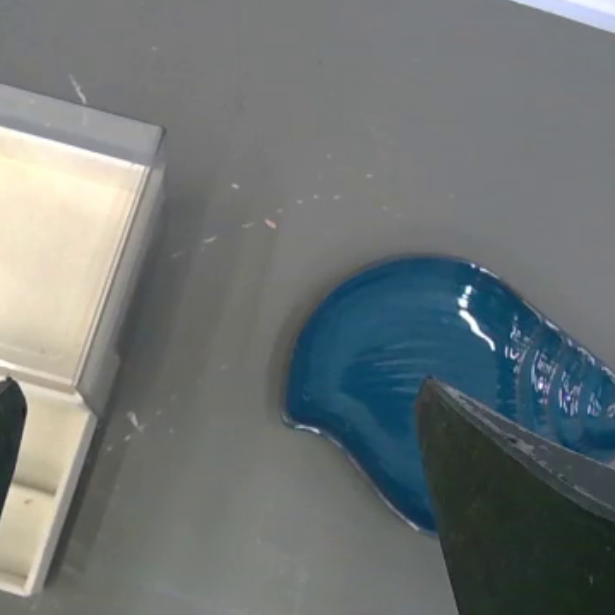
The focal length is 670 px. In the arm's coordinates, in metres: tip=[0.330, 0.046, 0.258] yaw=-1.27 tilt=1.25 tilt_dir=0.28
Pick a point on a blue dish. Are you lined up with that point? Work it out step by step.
Blue dish: pixel (408, 321)
Where the gripper would land if lowered vertically: (184, 502)
Error right in the picture ~ 0.128 m
Error up in the picture ~ 0.103 m
Picture right, in the arm's axes = (cos(yaw), sin(yaw)) = (cos(-1.27), sin(-1.27)) = (0.296, -0.955)
Picture up, in the arm's axes = (-sin(yaw), cos(yaw)) = (0.955, 0.296)
Move = error right * picture right + error up * picture up = 0.128 * (0.296, -0.955) + 0.103 * (0.955, 0.296) = (0.136, -0.092) m
Target = tip + move = (0.330, 0.046) + (0.136, -0.092) = (0.466, -0.046) m
Length of the move = sqrt(0.136**2 + (-0.092)**2) = 0.164 m
Lined up (within 0.02 m)? 0.164 >= 0.02, so no
